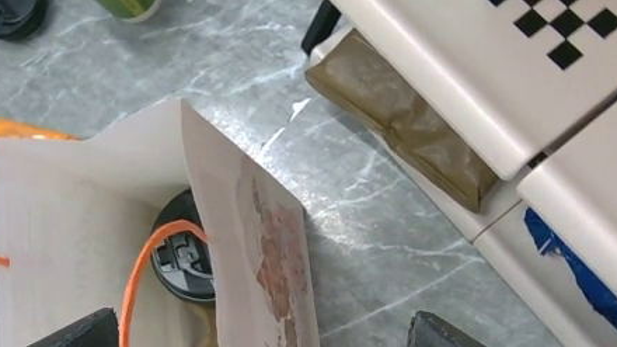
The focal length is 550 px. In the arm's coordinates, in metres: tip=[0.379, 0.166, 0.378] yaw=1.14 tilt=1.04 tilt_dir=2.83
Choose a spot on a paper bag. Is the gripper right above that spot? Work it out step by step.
Paper bag: pixel (56, 243)
Going straight down, the gripper lands at: (368, 334)
Gap right in the picture ~ -0.170 m
Gap up in the picture ~ 0.053 m
Picture right, in the arm's axes = (cos(yaw), sin(yaw)) = (cos(1.14), sin(1.14)) = (0.418, 0.909)
Picture up, in the arm's axes = (-sin(yaw), cos(yaw)) = (-0.909, 0.418)
Move = gap right * picture right + gap up * picture up = -0.170 * (0.418, 0.909) + 0.053 * (-0.909, 0.418) = (-0.119, -0.132) m
Goal = tip + move = (0.379, 0.166) + (-0.119, -0.132) = (0.260, 0.034) m
Distance to move = sqrt((-0.119)**2 + (-0.132)**2) = 0.178 m
Lined up (within 0.02 m)? 0.178 >= 0.02, so no
